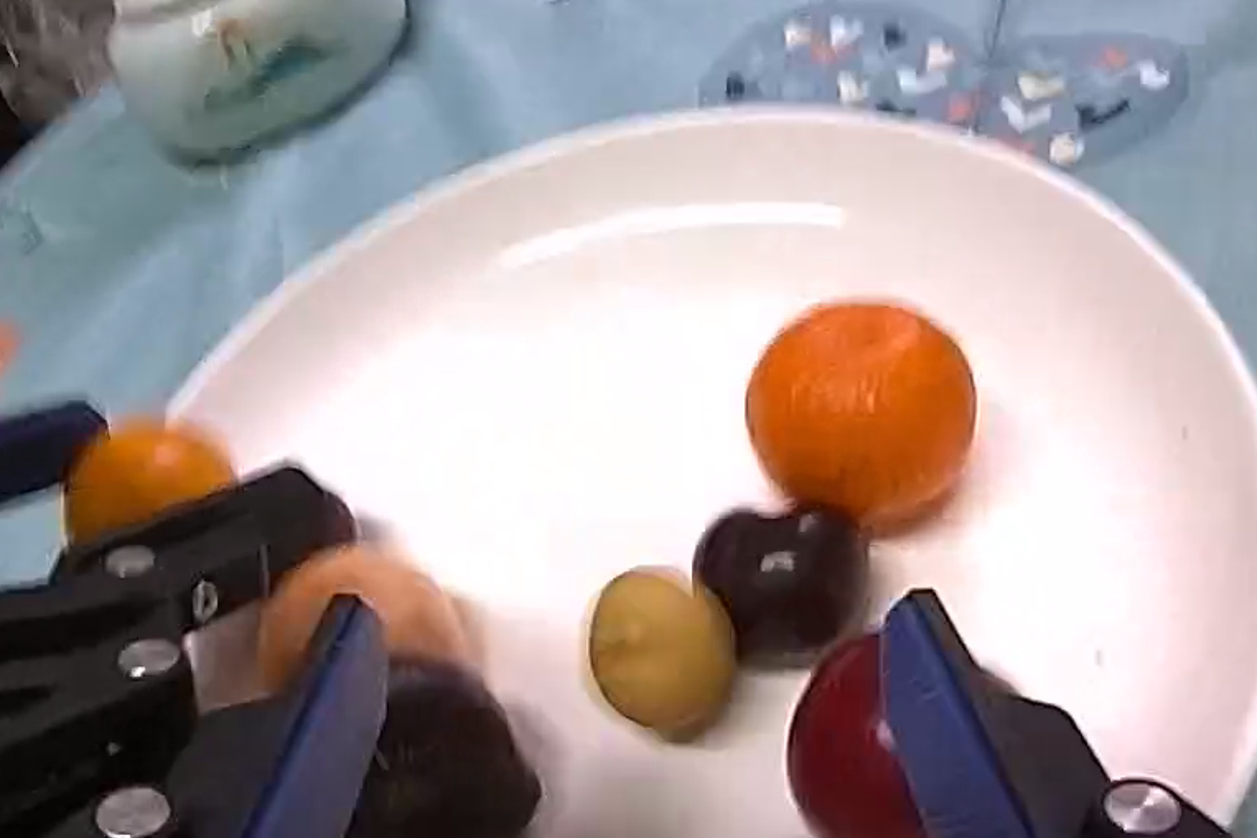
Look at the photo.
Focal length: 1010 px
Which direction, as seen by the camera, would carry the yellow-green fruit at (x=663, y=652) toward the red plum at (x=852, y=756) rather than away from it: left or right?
right

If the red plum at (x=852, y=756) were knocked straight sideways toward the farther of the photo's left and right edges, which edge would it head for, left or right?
left

